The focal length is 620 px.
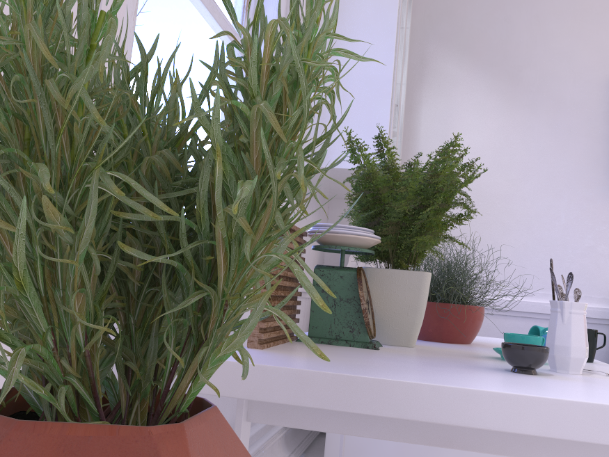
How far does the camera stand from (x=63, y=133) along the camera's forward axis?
215 millimetres

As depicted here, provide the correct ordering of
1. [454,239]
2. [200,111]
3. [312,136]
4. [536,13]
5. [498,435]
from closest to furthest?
1. [200,111]
2. [498,435]
3. [454,239]
4. [312,136]
5. [536,13]

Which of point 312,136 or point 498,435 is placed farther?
point 312,136

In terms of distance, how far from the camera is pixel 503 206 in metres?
3.29

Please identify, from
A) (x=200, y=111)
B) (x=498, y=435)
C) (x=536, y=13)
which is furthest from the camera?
(x=536, y=13)

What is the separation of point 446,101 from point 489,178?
495 mm

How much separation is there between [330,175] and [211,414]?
96.6 inches

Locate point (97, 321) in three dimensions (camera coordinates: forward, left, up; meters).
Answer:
(0.23, 0.08, -0.03)

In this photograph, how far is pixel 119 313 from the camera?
0.28m

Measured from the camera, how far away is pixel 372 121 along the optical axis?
2513mm

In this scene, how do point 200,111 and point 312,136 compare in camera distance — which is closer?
point 200,111

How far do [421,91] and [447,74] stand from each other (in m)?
0.17

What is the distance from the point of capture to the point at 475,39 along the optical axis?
135 inches

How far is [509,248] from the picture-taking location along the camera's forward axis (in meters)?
3.26

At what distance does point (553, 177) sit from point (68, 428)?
336 centimetres

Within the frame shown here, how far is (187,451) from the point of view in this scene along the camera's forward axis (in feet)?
0.75

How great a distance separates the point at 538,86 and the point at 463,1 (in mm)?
650

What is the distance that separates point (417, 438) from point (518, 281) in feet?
8.27

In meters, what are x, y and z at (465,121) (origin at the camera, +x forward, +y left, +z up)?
(3.38, -0.89, 0.59)

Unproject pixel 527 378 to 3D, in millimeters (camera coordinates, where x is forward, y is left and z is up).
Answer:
(976, -354, -238)

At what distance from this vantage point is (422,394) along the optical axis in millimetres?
813

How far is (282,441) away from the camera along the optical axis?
8.80 ft

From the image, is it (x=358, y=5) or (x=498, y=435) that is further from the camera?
(x=358, y=5)
